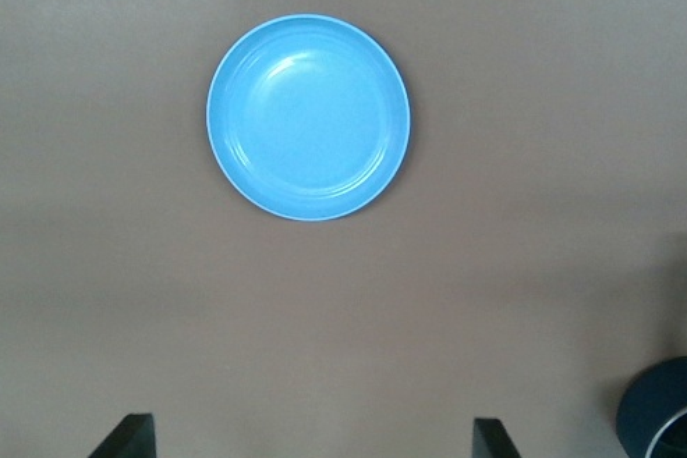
- In the picture from the camera on the wrist, what's the up/down difference between the blue plate at pixel column 310, row 106 and the gripper's direction line?
- Shift 143 mm up to line up.
- how far forward must the claw go to be level with the blue plate at pixel column 310, row 106
- 392 mm ahead.
- For alignment with the blue plate at pixel column 310, row 106, would you move the gripper left or right?
- Left, judging by the image.
